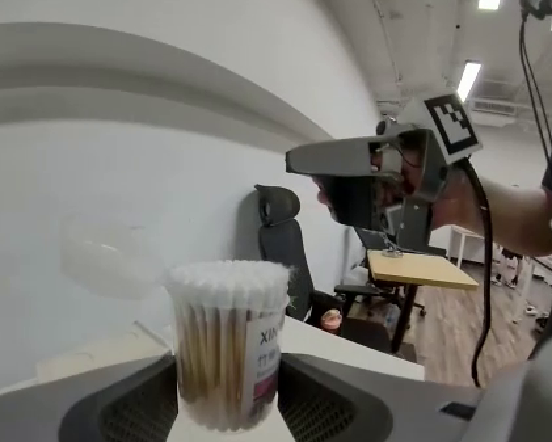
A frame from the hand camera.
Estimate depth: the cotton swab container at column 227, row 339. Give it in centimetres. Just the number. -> 5.6
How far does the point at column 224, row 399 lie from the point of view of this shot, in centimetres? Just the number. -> 5.8
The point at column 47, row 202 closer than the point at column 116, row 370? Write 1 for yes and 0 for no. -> 0
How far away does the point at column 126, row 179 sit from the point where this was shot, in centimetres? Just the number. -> 42.3
